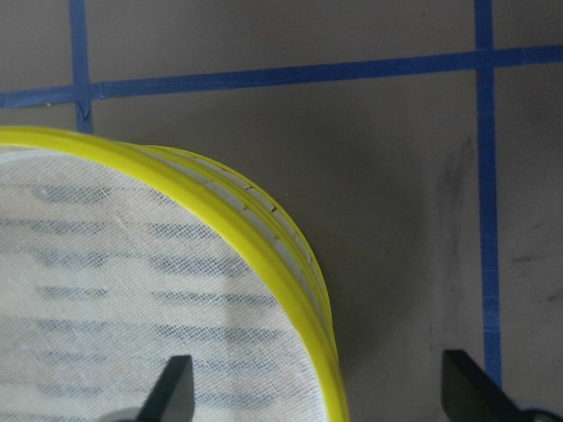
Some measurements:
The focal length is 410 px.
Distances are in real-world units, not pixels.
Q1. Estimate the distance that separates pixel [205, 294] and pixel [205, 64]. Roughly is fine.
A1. 0.14 m

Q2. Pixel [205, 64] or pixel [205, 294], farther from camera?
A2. Pixel [205, 64]

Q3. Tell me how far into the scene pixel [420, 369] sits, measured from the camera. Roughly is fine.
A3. 0.25 m

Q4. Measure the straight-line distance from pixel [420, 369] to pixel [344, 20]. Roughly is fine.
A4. 0.21 m

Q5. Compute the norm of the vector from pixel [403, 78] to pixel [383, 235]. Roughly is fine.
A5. 0.09 m

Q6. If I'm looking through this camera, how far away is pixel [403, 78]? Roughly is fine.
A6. 0.24 m

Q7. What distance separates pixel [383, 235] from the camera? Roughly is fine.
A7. 0.24 m

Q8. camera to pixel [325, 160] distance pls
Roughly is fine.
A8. 0.24 m

